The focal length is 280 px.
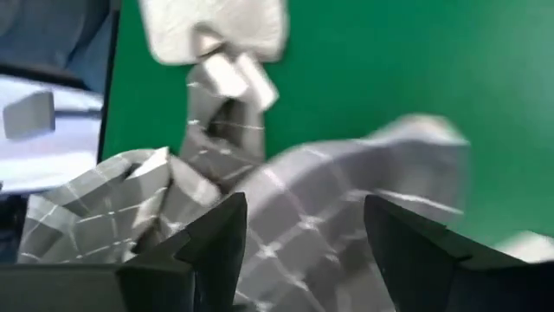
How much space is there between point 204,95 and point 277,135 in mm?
64

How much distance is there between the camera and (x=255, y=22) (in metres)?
0.21

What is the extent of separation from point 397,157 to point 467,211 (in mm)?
72

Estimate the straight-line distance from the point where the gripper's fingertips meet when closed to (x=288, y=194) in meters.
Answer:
0.07

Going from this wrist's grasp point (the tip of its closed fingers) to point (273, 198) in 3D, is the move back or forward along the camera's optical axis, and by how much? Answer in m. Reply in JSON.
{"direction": "forward", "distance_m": 0.065}

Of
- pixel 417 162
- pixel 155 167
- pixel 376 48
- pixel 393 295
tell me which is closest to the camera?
pixel 393 295

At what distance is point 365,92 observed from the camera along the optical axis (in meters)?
0.18

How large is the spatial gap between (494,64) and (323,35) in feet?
0.34

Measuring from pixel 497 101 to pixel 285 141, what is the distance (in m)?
0.13

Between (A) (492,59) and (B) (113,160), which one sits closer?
(A) (492,59)

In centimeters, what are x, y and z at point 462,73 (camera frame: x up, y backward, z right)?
(4.7, -15.5, 10.2)

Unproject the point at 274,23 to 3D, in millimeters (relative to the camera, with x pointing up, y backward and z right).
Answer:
(98, -206, -4)

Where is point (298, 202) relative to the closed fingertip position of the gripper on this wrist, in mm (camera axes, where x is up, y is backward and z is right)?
(-10, -67, 1)

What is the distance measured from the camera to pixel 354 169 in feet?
0.49

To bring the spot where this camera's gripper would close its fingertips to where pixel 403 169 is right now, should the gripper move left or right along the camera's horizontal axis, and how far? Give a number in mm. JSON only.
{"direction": "right", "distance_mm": 45}

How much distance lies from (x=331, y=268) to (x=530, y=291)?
0.16 meters

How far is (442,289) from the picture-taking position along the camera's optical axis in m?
0.06

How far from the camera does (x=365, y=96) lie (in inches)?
7.23

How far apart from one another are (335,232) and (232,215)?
11.6cm

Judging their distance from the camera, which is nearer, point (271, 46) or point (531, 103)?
point (531, 103)

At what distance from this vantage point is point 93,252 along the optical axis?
0.26 metres

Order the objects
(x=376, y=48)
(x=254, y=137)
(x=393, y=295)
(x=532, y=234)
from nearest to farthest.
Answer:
(x=393, y=295) < (x=532, y=234) < (x=376, y=48) < (x=254, y=137)

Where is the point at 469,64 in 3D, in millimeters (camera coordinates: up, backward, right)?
(51, -153, 105)

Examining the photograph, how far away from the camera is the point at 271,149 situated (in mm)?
225

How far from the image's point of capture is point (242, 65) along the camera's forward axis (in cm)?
21.9

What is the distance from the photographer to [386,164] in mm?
129

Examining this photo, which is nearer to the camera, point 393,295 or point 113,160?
point 393,295
